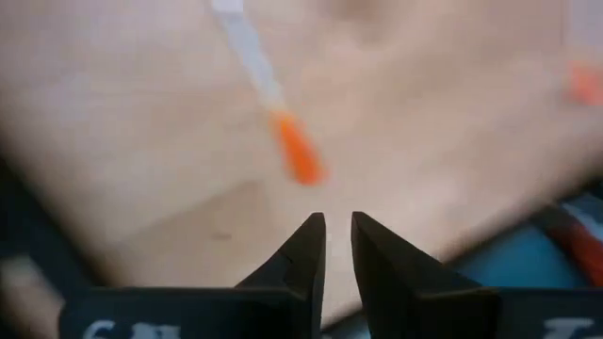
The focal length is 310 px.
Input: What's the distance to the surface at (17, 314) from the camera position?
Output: 0.177 meters.
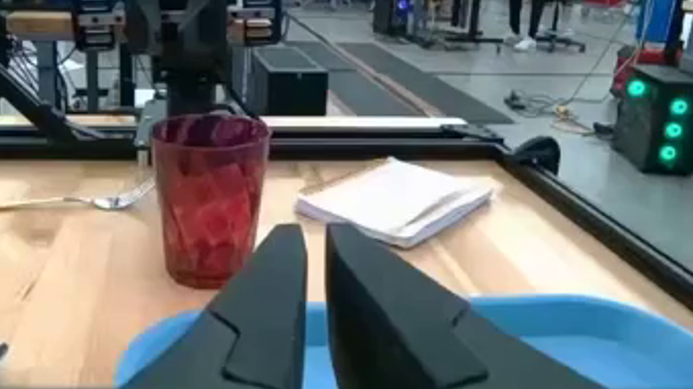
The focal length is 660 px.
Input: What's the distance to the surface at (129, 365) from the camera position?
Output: 0.371 meters.
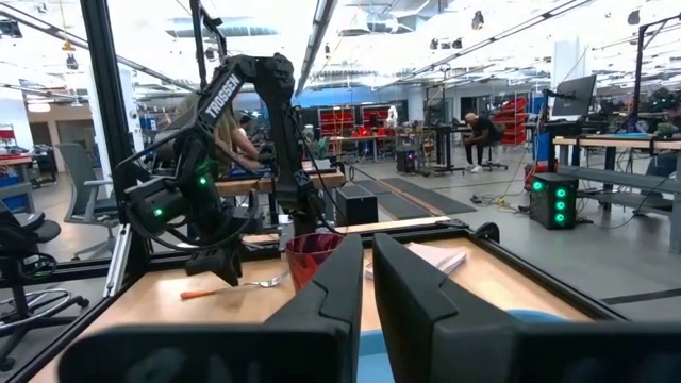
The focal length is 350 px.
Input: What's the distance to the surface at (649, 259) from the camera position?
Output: 2.381 meters.
